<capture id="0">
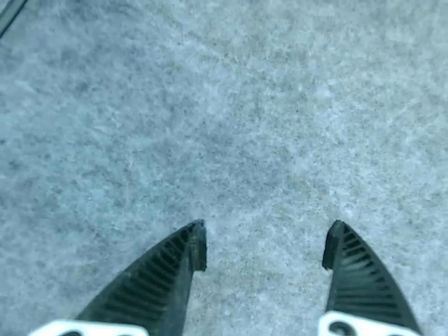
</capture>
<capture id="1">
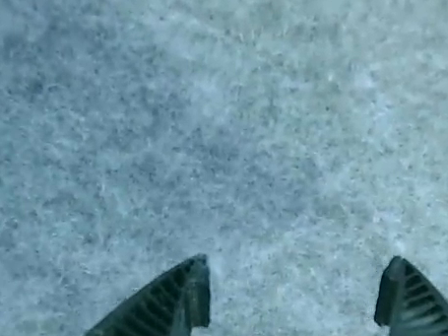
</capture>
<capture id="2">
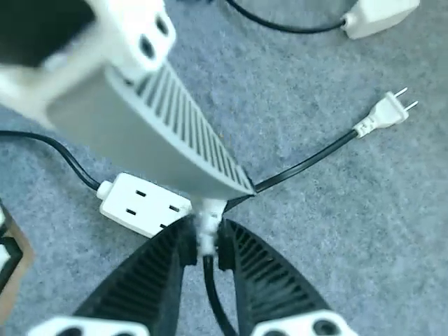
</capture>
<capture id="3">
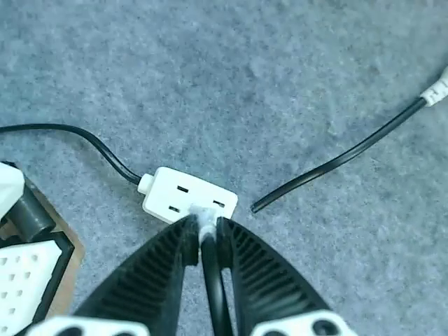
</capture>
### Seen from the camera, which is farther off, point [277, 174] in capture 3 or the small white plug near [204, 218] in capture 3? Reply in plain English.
Of point [277, 174] in capture 3 and the small white plug near [204, 218] in capture 3, the one farther from the camera is point [277, 174] in capture 3.

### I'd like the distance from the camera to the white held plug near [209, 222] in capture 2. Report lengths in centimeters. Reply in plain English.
The estimated depth of the white held plug near [209, 222] in capture 2 from the camera is 12.3 cm.

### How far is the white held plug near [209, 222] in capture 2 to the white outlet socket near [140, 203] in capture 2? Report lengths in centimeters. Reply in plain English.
In the real scene, the white held plug near [209, 222] in capture 2 and the white outlet socket near [140, 203] in capture 2 are separated by 7.2 cm, point to point.

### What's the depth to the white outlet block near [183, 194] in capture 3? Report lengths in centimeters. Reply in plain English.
The white outlet block near [183, 194] in capture 3 is at a depth of 16.9 cm.

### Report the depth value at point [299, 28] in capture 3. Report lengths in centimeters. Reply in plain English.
The distance from the camera to point [299, 28] in capture 3 is 20.0 cm.

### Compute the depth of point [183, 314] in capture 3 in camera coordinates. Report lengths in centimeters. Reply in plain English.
The estimated depth of point [183, 314] in capture 3 from the camera is 18.8 cm.

